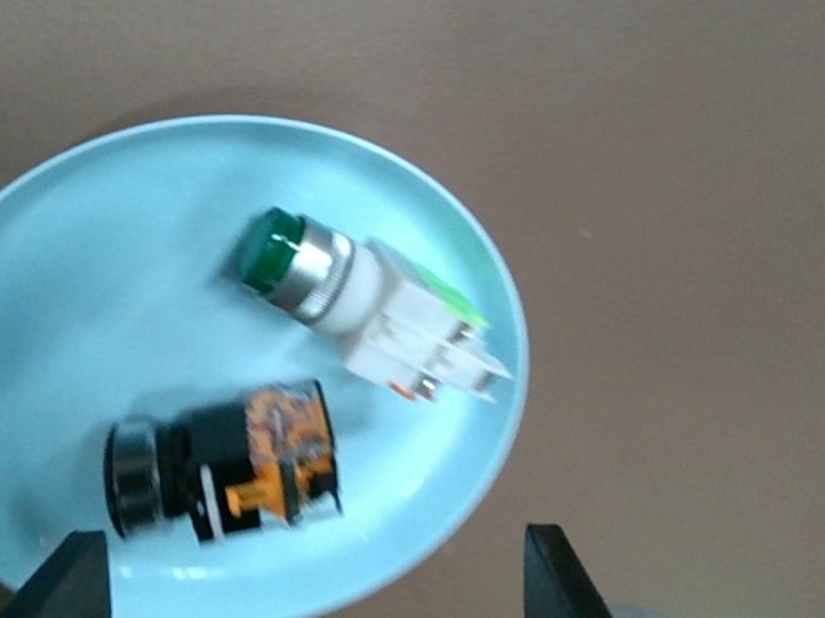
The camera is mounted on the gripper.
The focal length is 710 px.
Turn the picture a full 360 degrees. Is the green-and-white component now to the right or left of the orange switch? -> right
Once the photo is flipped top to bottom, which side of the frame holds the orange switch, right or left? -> left
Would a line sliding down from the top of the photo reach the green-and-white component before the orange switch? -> yes
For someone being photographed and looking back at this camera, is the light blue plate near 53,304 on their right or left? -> right
